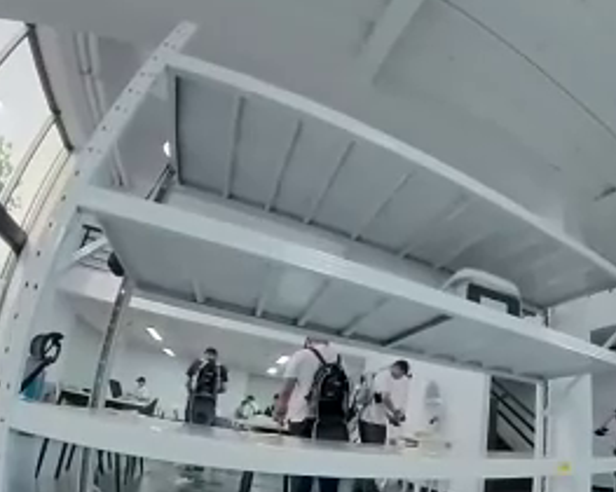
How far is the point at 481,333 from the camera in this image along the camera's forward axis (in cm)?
95.1

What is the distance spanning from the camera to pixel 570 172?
194.5 cm

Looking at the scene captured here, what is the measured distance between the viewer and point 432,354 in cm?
134.3

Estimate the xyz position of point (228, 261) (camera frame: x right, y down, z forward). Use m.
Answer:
(-0.196, 0.034, 0.930)

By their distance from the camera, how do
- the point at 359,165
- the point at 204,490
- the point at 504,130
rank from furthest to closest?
1. the point at 204,490
2. the point at 504,130
3. the point at 359,165

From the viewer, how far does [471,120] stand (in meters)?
1.923

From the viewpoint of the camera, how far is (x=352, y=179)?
1.192 m

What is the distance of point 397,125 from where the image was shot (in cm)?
195.1

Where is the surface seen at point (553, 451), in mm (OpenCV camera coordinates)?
(1154, 983, 1223)

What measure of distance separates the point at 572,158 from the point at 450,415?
3104mm

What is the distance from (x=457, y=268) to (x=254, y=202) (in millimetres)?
895

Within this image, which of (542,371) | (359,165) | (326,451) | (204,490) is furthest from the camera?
(204,490)

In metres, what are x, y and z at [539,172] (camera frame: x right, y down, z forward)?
(1.392, -0.548, 1.942)

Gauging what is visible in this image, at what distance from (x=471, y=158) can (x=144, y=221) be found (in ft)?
5.785

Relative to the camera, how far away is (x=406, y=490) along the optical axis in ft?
11.163

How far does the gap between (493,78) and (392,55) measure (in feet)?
1.735

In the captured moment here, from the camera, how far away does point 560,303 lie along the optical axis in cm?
150.6

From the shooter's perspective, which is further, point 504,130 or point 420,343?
point 504,130

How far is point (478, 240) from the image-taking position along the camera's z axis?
1.263 m

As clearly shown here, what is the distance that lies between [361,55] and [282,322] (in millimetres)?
1268

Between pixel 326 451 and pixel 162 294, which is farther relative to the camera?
pixel 162 294

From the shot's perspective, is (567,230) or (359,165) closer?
(359,165)

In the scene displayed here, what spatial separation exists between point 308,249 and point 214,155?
2.080 ft
